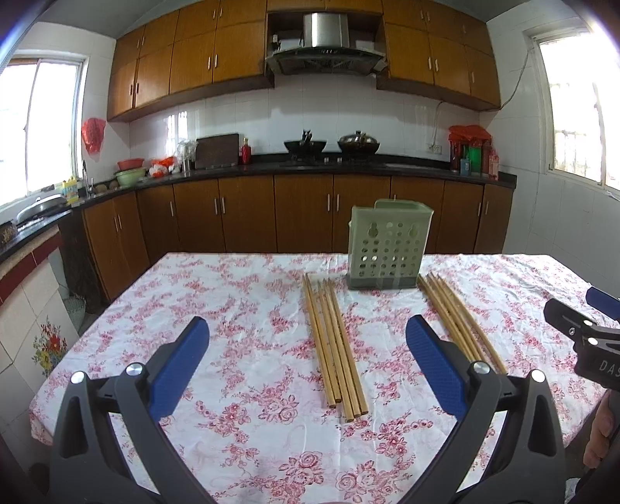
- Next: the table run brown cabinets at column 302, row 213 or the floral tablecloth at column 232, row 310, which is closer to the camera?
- The floral tablecloth.
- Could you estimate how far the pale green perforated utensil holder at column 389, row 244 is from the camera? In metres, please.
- 0.36m.
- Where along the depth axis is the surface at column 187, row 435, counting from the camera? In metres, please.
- 0.15m.
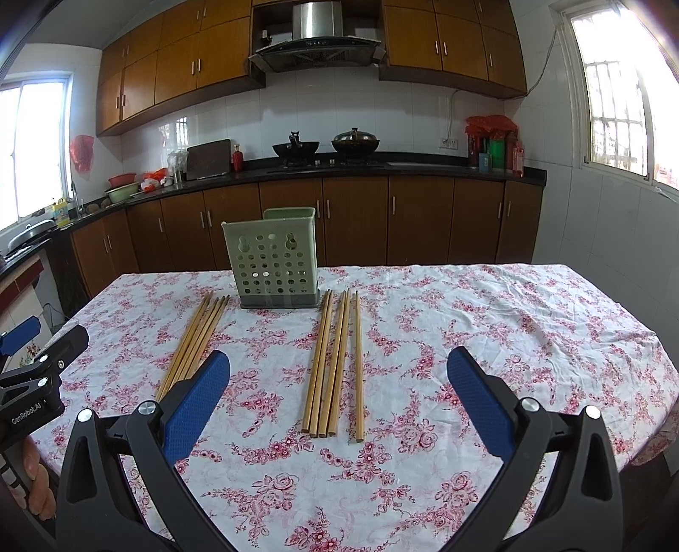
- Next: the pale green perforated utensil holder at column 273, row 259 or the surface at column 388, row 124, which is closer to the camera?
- The pale green perforated utensil holder at column 273, row 259.
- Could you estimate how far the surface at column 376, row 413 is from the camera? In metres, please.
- 0.23m.
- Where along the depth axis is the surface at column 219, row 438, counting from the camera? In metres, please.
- 0.19m.
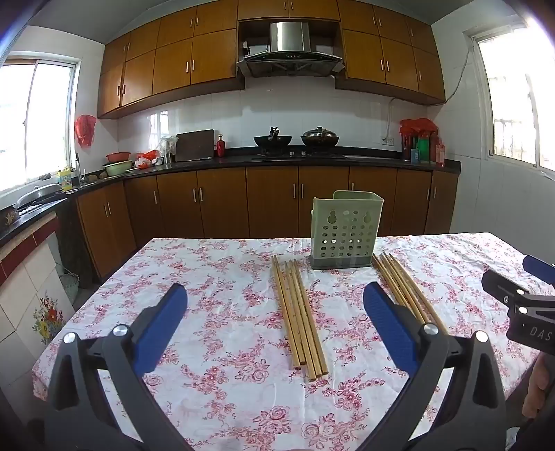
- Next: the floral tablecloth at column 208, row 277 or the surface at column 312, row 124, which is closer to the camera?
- The floral tablecloth at column 208, row 277.
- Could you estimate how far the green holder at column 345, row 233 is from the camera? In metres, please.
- 0.38m.
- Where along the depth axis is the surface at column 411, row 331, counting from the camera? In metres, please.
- 0.07m.
